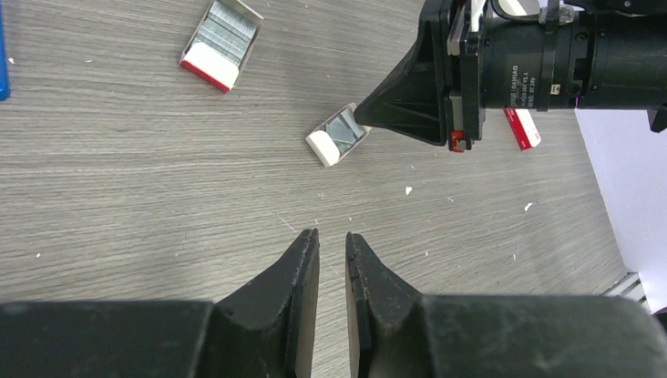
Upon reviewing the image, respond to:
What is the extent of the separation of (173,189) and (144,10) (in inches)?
4.95

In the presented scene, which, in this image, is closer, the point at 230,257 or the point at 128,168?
the point at 128,168

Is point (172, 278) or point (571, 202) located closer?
point (172, 278)

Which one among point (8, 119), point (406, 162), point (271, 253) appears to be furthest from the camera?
point (406, 162)

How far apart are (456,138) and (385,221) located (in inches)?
4.49

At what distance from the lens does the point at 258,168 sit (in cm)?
28.8

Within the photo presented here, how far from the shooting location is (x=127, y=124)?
241mm

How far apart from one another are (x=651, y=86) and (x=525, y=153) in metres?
0.364

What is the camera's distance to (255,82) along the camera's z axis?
306mm

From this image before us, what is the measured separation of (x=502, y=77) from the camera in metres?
0.230

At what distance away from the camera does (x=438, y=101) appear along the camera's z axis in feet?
0.837

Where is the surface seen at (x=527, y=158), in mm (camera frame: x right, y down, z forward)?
(275, -43, 554)

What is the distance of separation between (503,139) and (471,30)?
34.6 cm

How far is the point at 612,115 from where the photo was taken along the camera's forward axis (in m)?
0.692

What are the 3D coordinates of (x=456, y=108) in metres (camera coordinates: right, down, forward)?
(0.079, -0.051, 0.251)

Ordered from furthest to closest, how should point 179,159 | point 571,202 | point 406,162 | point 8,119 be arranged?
point 571,202, point 406,162, point 179,159, point 8,119

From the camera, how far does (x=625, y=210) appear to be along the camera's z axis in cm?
68.9

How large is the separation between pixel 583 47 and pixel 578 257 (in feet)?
1.524

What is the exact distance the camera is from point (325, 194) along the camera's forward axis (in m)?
0.319

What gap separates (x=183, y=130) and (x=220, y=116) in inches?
1.17

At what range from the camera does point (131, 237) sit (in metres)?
0.226

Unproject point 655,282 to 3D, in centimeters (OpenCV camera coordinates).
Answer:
(56.0, 16.3, 67.0)

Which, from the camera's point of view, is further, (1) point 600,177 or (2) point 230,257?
(1) point 600,177
